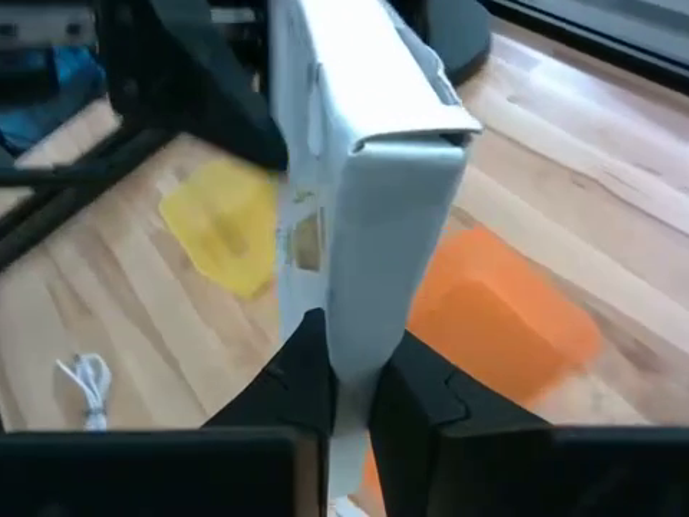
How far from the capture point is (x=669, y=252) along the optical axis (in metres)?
0.399

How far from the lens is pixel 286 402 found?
64 mm

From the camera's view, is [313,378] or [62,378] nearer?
[313,378]

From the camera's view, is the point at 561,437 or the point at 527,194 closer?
the point at 561,437

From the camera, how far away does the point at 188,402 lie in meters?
0.427

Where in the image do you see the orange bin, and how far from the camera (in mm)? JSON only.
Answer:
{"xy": [484, 310], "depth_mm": 409}

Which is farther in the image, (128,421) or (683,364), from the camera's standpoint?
(128,421)

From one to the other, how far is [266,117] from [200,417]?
357 millimetres

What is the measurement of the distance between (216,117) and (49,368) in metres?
0.468

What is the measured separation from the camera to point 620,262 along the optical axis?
0.404 m

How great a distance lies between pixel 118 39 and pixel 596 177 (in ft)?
1.404

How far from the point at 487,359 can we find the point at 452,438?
353 millimetres

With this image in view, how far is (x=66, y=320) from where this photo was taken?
0.507 meters

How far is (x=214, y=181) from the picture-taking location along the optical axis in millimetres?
554

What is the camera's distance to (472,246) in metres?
0.440

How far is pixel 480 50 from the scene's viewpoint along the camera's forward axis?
20.70 inches

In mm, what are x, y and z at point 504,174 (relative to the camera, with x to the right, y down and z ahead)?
(156, -82, 470)

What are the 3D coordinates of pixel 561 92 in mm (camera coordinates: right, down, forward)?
(226, -173, 501)
